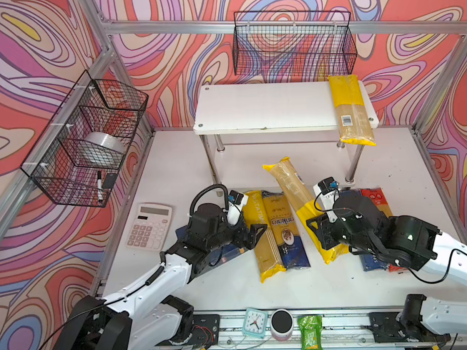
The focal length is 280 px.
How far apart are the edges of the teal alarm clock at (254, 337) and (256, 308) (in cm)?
6.6
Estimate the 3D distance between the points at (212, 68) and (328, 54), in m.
0.435
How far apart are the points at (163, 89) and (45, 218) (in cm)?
60.9
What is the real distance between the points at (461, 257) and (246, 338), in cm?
56.5
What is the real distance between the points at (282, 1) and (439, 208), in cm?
88.4
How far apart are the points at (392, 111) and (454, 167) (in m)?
0.343
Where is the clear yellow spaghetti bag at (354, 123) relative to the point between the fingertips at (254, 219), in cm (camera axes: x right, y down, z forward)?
26.6, -27.7, -12.0
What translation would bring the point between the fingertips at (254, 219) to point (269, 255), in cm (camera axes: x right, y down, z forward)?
4.5, 11.0, 0.6
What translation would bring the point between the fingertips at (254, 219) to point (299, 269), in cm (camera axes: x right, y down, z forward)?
13.5, 15.0, 0.0
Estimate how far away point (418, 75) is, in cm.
109.9
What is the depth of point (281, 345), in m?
0.730
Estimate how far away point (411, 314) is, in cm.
65.7
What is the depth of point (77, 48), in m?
0.822
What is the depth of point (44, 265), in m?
0.689
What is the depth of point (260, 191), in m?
1.005
